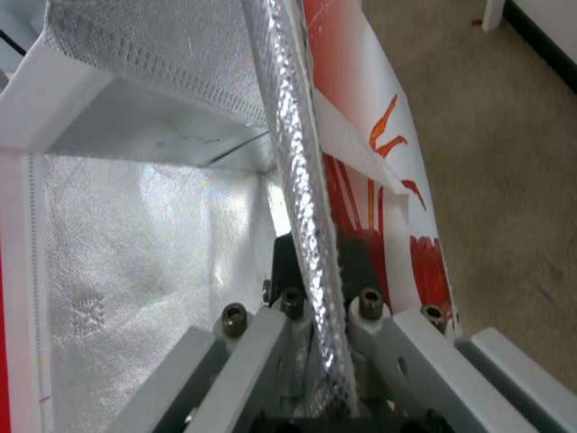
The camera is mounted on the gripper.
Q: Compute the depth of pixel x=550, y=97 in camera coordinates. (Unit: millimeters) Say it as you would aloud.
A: eight hundred ten millimetres
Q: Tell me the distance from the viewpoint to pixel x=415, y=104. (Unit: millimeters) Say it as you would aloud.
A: nine hundred thirty-eight millimetres
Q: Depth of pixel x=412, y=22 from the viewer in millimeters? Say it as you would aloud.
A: one thousand sixty millimetres
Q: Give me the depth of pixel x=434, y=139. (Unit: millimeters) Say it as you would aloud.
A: eight hundred seventy-eight millimetres
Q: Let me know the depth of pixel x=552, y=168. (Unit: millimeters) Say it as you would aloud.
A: seven hundred forty-seven millimetres
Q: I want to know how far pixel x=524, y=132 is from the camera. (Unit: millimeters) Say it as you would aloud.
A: eight hundred millimetres
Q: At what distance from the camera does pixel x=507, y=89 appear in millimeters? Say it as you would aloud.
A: eight hundred fifty-seven millimetres
